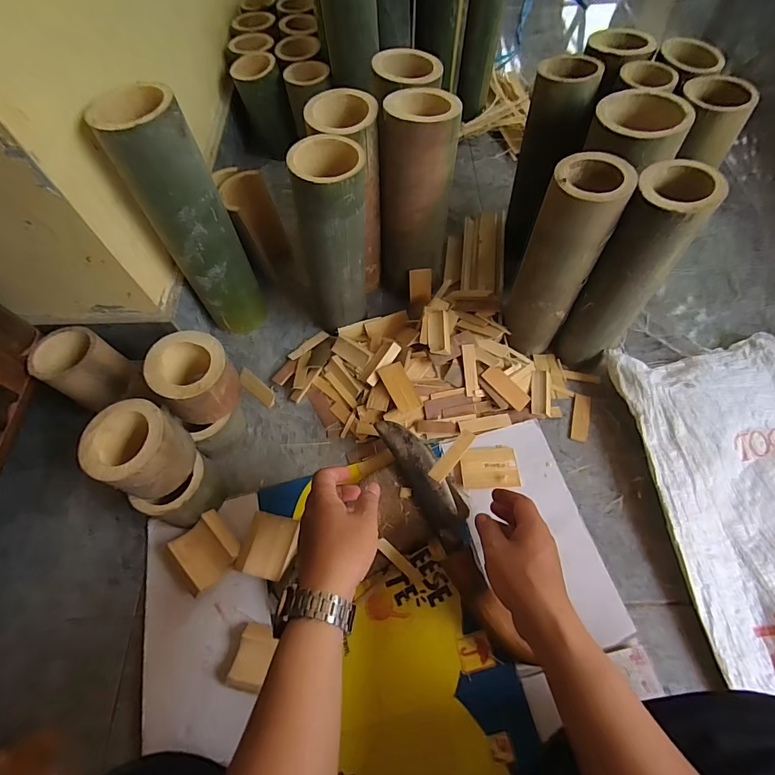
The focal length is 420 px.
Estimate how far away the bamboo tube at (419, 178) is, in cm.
59.9
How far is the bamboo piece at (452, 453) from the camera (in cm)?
50.0
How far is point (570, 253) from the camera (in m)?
0.493
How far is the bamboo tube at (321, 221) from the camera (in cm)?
55.8
